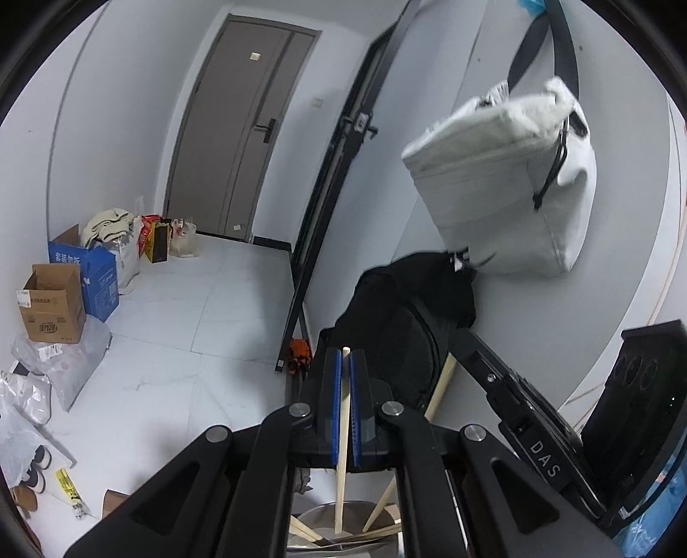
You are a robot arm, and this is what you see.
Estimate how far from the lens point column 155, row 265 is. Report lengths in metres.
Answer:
1.343 metres.
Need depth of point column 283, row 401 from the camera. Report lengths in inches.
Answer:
36.9 inches.
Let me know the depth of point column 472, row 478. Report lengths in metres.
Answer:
0.049 metres.
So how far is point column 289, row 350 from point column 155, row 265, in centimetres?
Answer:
105.2 centimetres.
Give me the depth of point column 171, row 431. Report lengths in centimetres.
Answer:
63.3 centimetres.
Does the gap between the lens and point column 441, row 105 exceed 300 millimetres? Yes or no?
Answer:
Yes.
